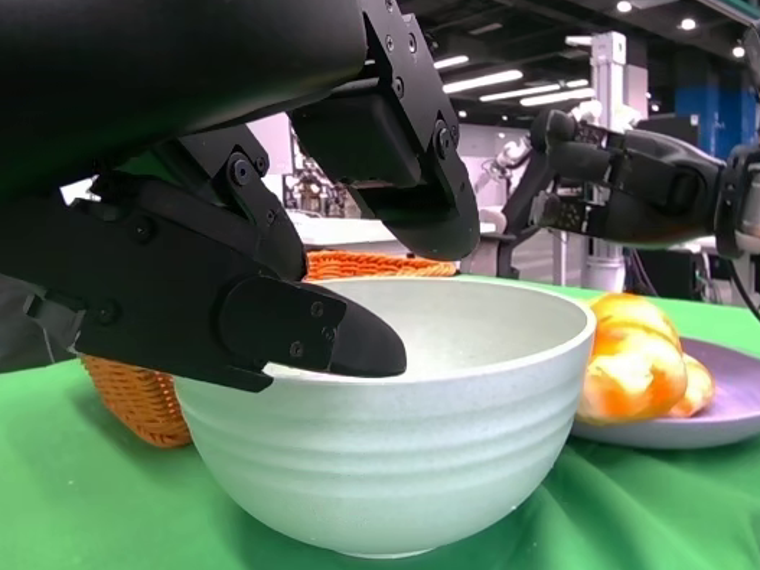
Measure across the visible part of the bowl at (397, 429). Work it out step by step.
Physical span ≈ 14.6 cm
Edge pixels: (185, 417), (571, 417)
Apparent span = 571 − 185 = 386 px
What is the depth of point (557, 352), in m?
0.20
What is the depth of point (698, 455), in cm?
30.8
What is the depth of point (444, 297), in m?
0.34
